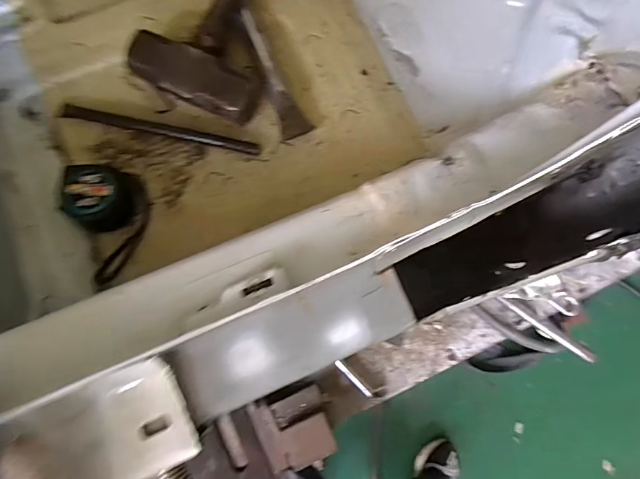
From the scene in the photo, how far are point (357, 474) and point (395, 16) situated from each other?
3.800 feet

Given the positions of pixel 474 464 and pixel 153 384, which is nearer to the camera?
pixel 153 384

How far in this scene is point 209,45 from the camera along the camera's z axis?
0.422 meters

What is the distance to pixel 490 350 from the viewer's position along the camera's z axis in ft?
4.090

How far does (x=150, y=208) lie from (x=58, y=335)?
0.530 ft

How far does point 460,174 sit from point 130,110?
357mm

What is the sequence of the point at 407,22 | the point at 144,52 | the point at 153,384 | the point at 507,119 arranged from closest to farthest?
the point at 153,384, the point at 507,119, the point at 144,52, the point at 407,22

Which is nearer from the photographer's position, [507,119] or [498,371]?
[507,119]

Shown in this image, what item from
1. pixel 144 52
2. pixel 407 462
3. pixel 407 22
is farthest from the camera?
pixel 407 462

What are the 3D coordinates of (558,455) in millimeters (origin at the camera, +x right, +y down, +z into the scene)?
(708, 642, 1213)

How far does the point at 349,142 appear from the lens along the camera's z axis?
0.438 metres

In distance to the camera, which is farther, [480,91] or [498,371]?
[498,371]

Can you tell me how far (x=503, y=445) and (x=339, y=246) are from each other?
1.208 metres

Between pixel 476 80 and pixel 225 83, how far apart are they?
0.267 meters

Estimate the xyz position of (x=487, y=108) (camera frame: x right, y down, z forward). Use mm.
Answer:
(177, -138, 430)

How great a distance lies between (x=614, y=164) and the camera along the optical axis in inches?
15.49

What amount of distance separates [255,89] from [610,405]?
4.581ft

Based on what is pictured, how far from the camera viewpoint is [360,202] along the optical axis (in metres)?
0.325

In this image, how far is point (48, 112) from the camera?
446 mm

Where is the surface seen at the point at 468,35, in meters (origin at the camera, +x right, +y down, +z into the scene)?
(0.164, -0.225, 0.451)

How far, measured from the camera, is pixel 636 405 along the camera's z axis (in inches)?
48.08

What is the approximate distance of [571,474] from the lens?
1.210 meters

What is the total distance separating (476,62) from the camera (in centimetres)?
44.4
